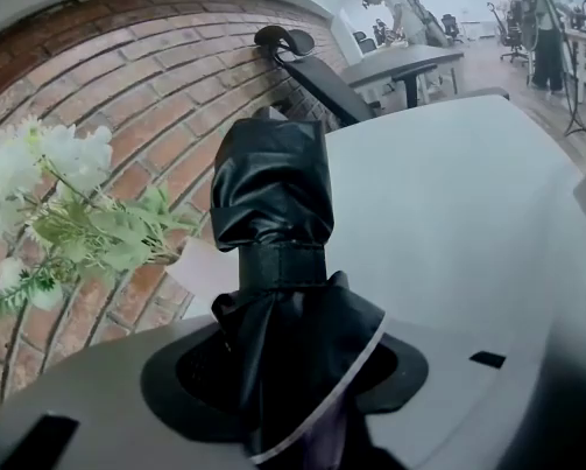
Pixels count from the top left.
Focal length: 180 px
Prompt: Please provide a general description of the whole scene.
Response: The photo shows an indoor room that resembles an office, viewed at a tilted angle. A creased, shiny black item occupies the foreground in front of a pale table, with white flowers beside a brick wall to the left. Further tables, chairs and people are visible in the background.

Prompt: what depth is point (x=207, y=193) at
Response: 33.9 centimeters.

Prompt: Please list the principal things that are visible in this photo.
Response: The photo shows a glossy black item with a band around it, a pale tabletop, white flowers with green leaves, a brick wall, chairs and another table.

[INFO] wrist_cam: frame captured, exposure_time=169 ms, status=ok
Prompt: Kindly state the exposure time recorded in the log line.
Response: The recorded exposure time is 169 ms.

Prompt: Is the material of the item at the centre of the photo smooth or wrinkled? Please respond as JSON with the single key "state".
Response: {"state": "wrinkled"}

